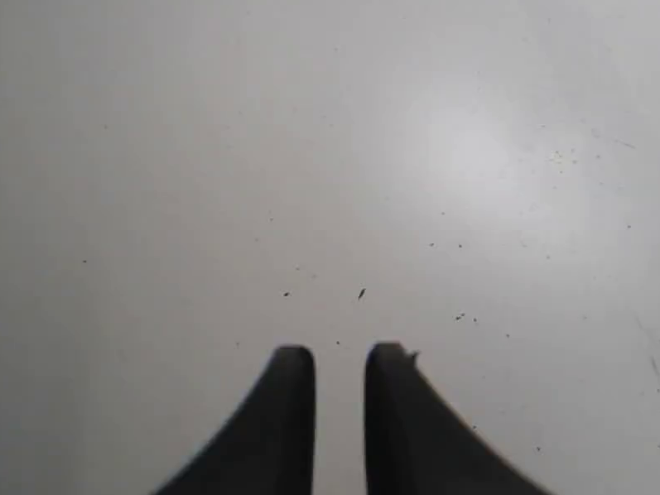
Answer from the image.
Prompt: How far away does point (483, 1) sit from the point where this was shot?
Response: Depth: 335 millimeters.

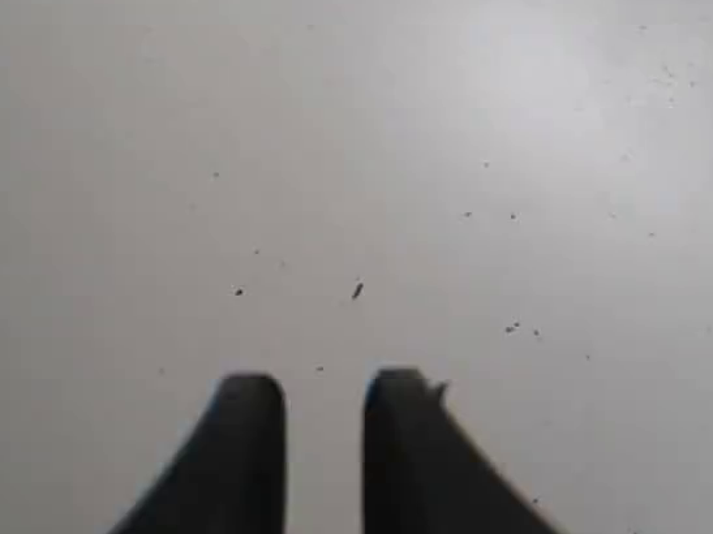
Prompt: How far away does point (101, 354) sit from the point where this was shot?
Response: Depth: 276 millimeters.

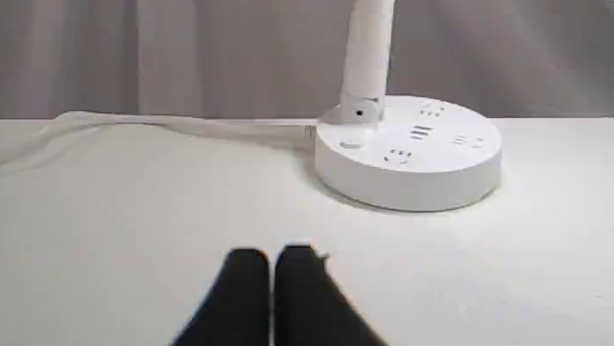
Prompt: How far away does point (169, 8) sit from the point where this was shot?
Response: Depth: 1322 millimeters.

